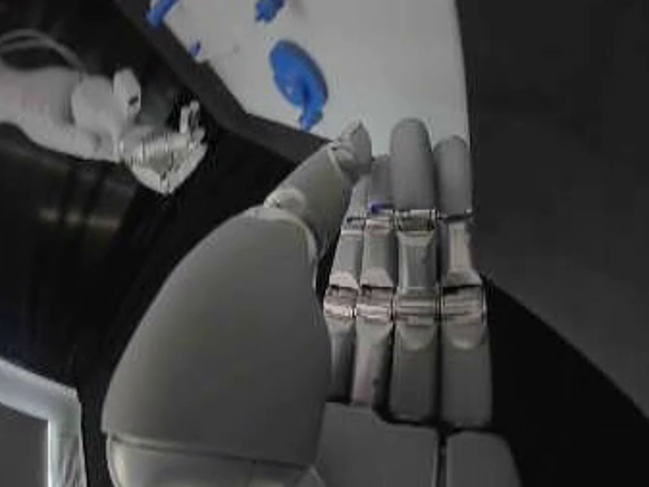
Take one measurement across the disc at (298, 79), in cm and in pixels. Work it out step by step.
Actual size ~ 6.1 cm
Edge pixels: (276, 44), (321, 114)
Apparent size = sqrt((321 - 276)**2 + (114 - 44)**2) = 83 px
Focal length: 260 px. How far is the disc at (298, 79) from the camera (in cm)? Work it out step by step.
Distance = focal length * actual size / apparent size = 260 * 6.1 / 83 = 19.1 cm
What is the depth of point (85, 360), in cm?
137.0
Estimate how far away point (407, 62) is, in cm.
12.6
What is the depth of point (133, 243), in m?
1.338
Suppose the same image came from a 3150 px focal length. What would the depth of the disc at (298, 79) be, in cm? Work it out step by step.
Distance = focal length * actual size / apparent size = 3150 * 6.1 / 83 = 231.5 cm
